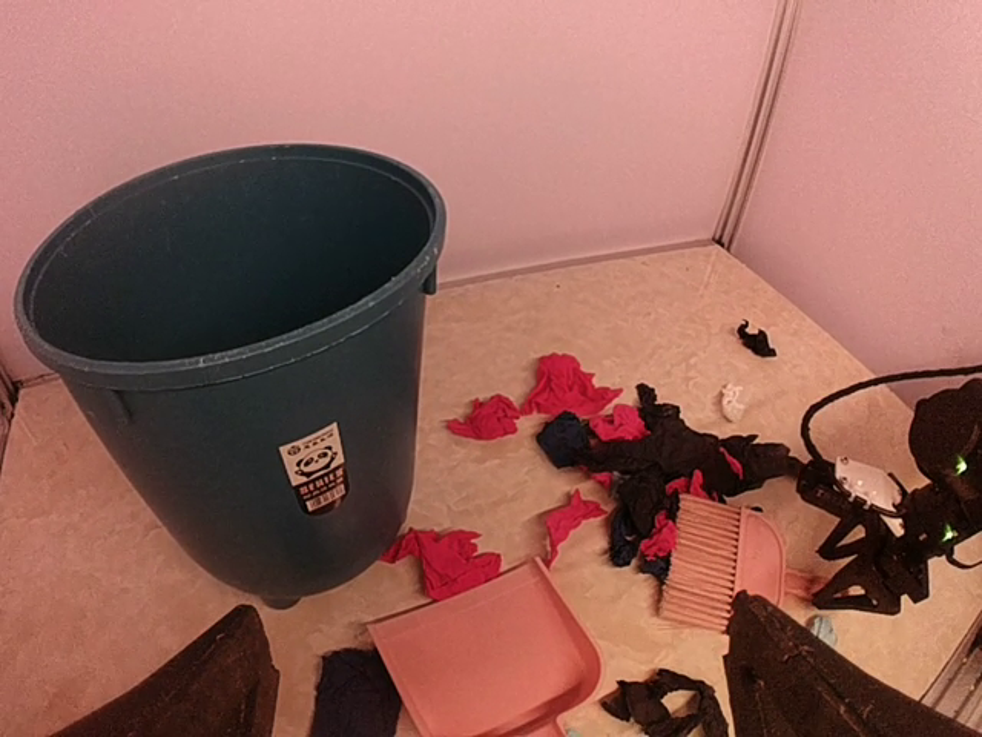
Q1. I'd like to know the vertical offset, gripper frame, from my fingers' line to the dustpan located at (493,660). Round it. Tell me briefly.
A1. Approximately 0.26 metres down.

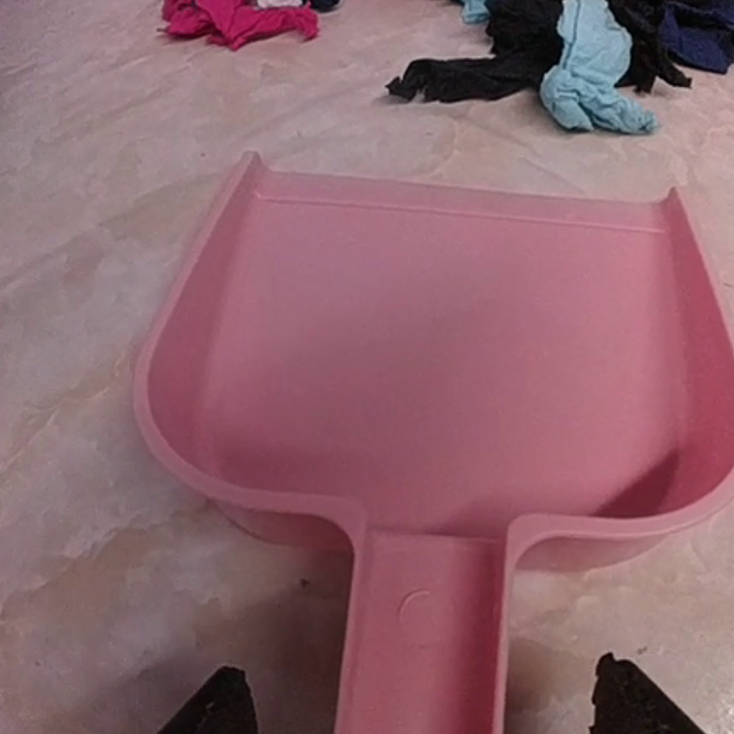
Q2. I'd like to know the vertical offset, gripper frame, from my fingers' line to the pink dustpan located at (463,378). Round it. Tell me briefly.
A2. Approximately 0.02 metres up.

